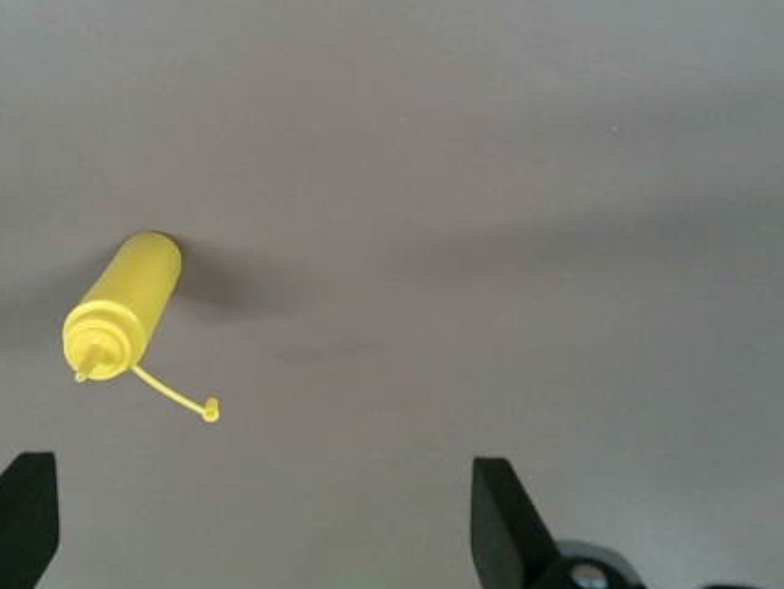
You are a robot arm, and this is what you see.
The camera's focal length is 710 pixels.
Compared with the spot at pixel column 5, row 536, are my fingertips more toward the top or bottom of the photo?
Top
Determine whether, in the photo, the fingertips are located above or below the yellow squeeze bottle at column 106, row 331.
Below
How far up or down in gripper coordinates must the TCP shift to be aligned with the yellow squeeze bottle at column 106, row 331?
3.2 cm down
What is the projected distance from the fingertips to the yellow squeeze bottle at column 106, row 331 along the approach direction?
23.0 cm
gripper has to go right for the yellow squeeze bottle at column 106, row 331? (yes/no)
No
